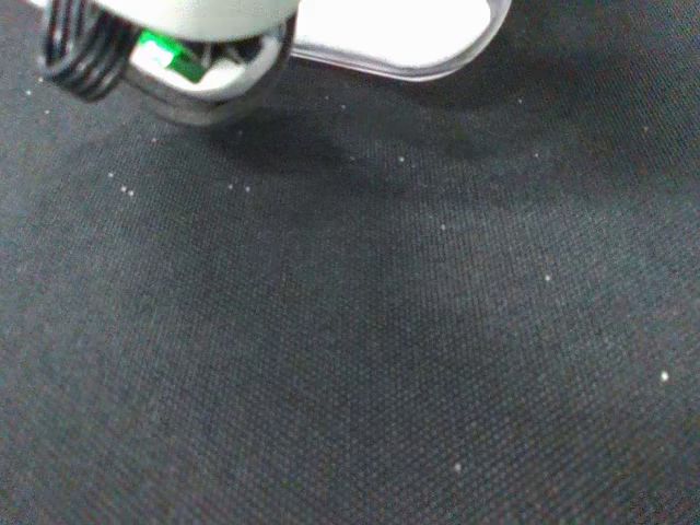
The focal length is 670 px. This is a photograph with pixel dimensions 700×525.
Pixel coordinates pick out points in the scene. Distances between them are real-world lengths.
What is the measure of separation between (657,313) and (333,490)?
0.152 ft

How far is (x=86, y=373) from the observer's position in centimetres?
8.5

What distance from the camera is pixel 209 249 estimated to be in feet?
0.325

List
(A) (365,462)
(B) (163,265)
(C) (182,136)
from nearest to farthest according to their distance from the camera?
1. (A) (365,462)
2. (B) (163,265)
3. (C) (182,136)

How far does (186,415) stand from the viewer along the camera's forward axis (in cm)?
8.0

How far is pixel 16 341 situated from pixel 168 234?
0.026m

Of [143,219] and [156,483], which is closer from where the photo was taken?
[156,483]

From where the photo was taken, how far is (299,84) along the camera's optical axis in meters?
0.129

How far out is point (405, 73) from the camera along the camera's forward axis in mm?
127

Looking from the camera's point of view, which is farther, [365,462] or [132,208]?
[132,208]

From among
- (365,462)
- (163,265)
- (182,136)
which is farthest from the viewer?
(182,136)

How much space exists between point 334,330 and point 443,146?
0.139 ft

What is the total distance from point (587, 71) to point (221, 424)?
9.3cm

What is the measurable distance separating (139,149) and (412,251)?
54mm

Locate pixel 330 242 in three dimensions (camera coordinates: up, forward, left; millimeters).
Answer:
(3, 98, 3)

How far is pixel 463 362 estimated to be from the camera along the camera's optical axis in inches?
3.22

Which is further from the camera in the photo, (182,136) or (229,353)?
(182,136)

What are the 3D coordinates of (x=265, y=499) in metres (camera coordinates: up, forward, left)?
(-0.025, 0.072, 0.009)

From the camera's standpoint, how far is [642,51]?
0.128 m

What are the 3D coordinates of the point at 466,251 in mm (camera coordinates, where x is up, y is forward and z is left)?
(2, 95, -16)

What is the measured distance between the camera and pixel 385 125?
0.387ft

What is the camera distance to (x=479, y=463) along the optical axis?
0.238 ft

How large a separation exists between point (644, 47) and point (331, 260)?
0.258ft
